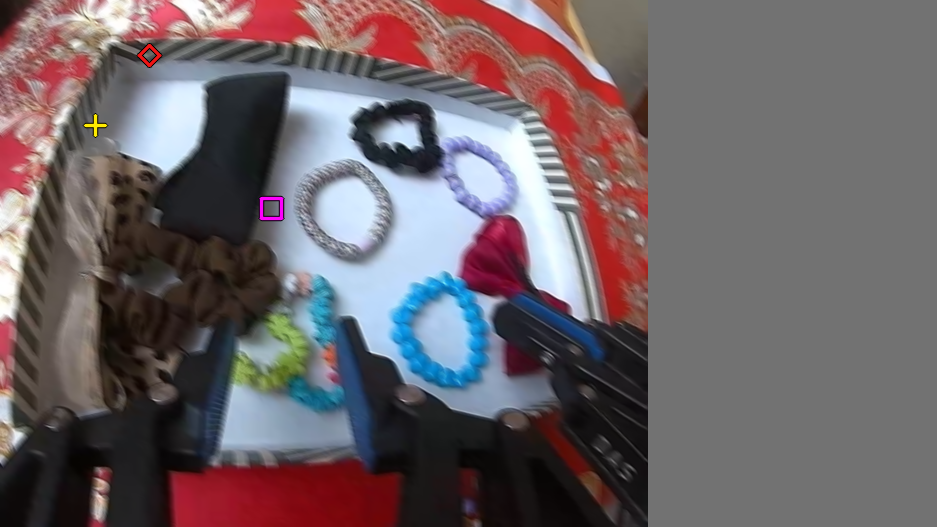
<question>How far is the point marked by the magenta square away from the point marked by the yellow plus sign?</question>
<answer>approximately 5 inches</answer>
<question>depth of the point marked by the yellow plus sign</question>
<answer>approximately 6 inches</answer>
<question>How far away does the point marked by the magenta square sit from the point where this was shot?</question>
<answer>approximately 7 inches</answer>
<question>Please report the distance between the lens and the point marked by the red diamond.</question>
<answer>approximately 7 inches</answer>
